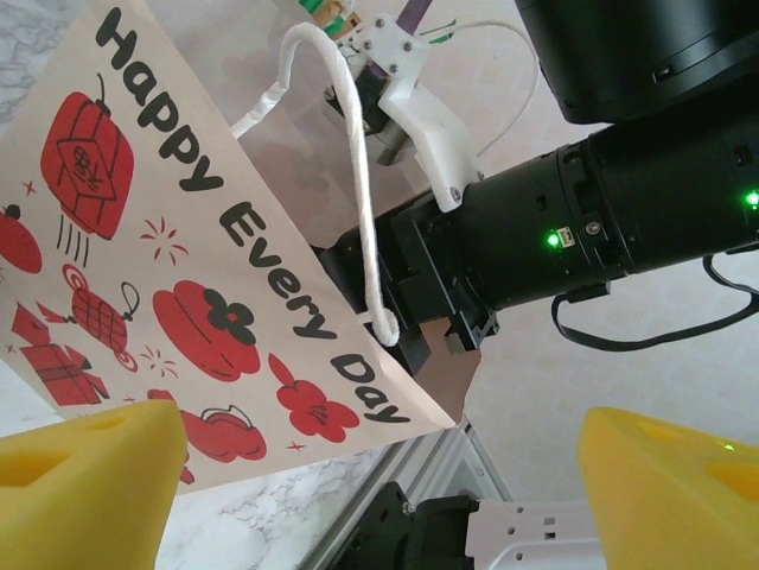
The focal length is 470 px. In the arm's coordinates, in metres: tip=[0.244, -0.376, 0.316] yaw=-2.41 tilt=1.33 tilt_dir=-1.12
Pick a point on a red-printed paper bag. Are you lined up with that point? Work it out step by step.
Red-printed paper bag: pixel (159, 278)
Going straight down, the gripper lands: left of the picture
Error right in the picture ≈ -0.018 m (measured in the arm's xy plane; from this camera angle, the point appears right of the landing spot)
Error up in the picture ≈ 0.091 m
Picture right, in the arm's axes = (cos(yaw), sin(yaw)) = (cos(-2.41), sin(-2.41)) = (-0.744, -0.668)
Picture up, in the arm's axes = (-sin(yaw), cos(yaw)) = (0.668, -0.744)
Move = error right * picture right + error up * picture up = -0.018 * (-0.744, -0.668) + 0.091 * (0.668, -0.744) = (0.074, -0.056) m
Target = tip + move = (0.244, -0.376) + (0.074, -0.056) = (0.318, -0.432) m
Length of the move = sqrt(0.074^2 + (-0.056)^2) = 0.093 m
Lined up (within 0.02 m)? 0.093 >= 0.02, so no
